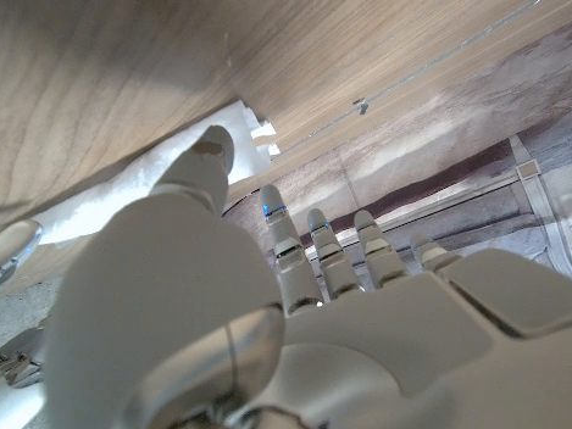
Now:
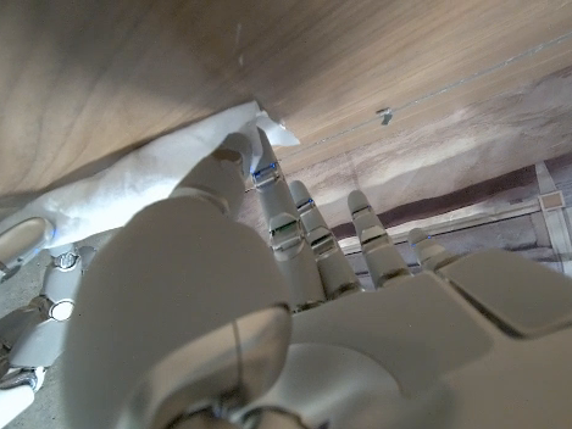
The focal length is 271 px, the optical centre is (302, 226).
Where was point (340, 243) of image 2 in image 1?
[338, 236]
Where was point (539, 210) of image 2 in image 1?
[518, 179]
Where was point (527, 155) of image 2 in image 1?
[501, 130]
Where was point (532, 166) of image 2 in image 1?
[506, 140]
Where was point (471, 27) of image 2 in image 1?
[415, 17]
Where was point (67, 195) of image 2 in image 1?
[88, 199]
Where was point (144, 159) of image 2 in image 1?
[153, 160]
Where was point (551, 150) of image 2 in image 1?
[522, 123]
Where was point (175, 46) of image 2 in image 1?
[179, 55]
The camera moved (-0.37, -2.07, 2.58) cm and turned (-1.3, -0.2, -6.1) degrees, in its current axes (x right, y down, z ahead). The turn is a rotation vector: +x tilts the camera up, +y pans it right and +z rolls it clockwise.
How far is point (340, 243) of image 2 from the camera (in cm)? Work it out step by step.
Match in image 1: (338, 236)
Lens distortion: small
Corrected for the turn = (338, 236) rotated by (1.3, 0.2, 6.1) degrees = (338, 234)
Shift in y = 234 − 243 = -9 px, too small to triangulate
Depth ≈ 66.4 cm
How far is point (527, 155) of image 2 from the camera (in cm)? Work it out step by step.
Match in image 1: (501, 130)
Lens distortion: small, but non-square pixels can throw off triangulation
Depth ≈ 44.2 cm
